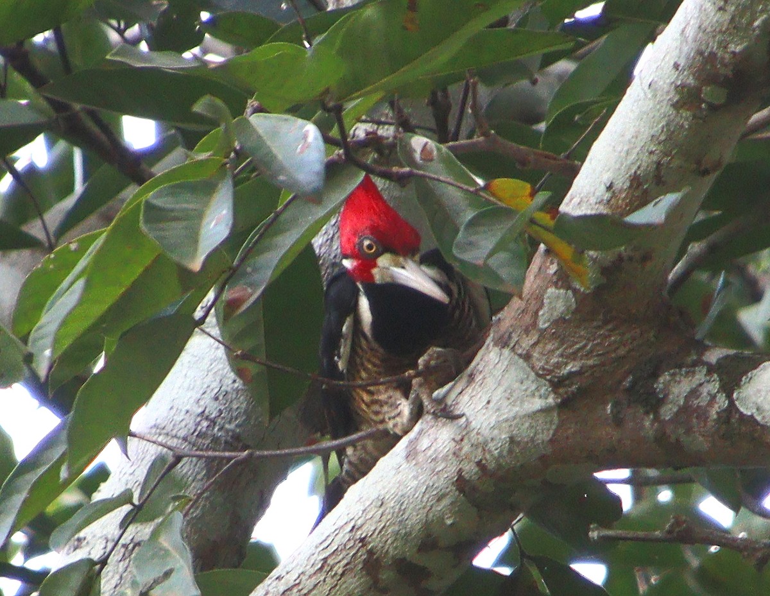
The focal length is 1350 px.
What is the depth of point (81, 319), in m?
0.714
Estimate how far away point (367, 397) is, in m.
1.089
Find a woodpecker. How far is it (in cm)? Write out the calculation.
Pixel: (385, 326)
Endpoints: (327, 510), (403, 219)
Span in the image = √((403 - 327)² + (510 - 219)²) = 301 px
Real span ≈ 24.4 cm
Distance = focal length · real span / span in the image = 1350 · 24.4 / 301 = 109.4 cm
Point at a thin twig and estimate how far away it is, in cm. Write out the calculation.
Pixel: (267, 454)
Endpoints: (131, 435), (389, 431)
Span in the image = √((389 - 131)² + (435 - 431)²) = 258 px
Real span ≈ 16.4 cm
Distance = focal length · real span / span in the image = 1350 · 16.4 / 258 = 85.8 cm
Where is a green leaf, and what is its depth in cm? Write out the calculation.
Pixel: (145, 92)
Endpoints: (42, 88), (246, 100)
Span in the image = √((246 - 42)² + (100 - 88)²) = 204 px
Real span ≈ 13.2 cm
Distance = focal length · real span / span in the image = 1350 · 13.2 / 204 = 87.4 cm
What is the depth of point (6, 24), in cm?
84.6
